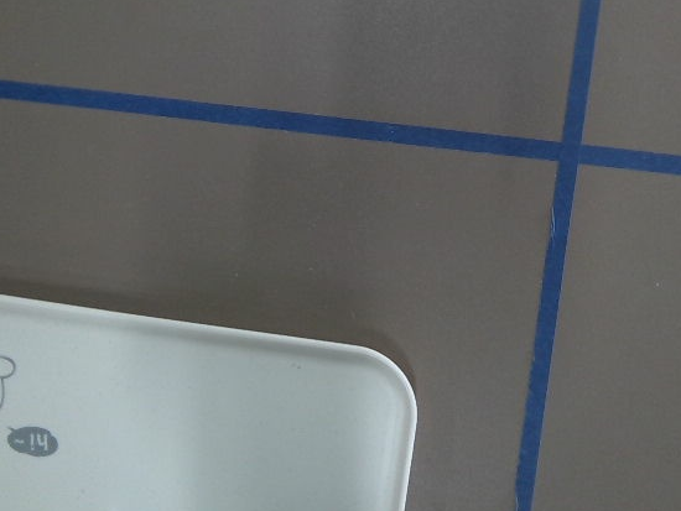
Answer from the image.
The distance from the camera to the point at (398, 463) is 30.4 cm.
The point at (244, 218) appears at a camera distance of 30.8 cm.
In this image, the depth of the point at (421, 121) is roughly 29.8 cm.
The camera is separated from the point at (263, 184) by 30.6 cm.
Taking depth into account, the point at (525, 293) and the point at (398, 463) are 11.2 cm apart.
